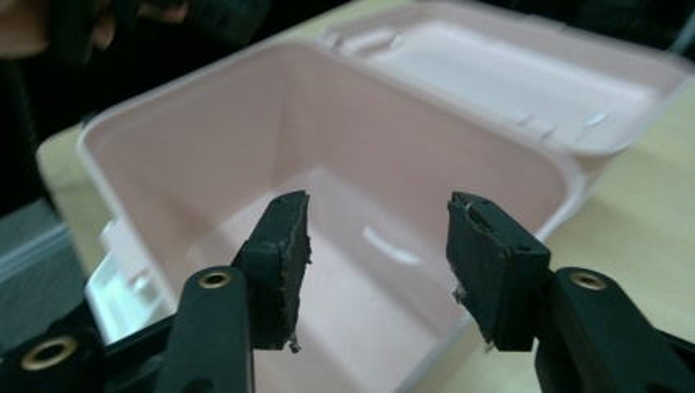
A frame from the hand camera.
Given the spot at [451, 162] and the spot at [654, 220], the farther one from the lens is the spot at [654, 220].
Along the camera's viewing axis, the spot at [240, 120] is 10.4 inches out.
The depth of the spot at [122, 174] is 8.6 inches.
The image puts the spot at [397, 295] at a depth of 9.8 inches.
In this image, the depth of the spot at [672, 305] is roughly 9.0 inches.
From where the picture was taken, the spot at [228, 252] is about 11.2 inches away.
